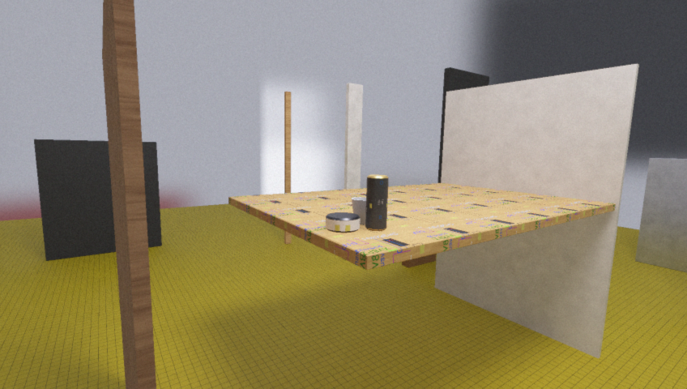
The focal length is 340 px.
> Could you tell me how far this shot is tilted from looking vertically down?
82 deg
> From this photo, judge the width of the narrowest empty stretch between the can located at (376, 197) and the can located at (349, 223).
0.6 inches
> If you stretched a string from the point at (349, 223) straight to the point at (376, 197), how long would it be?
3.5 inches
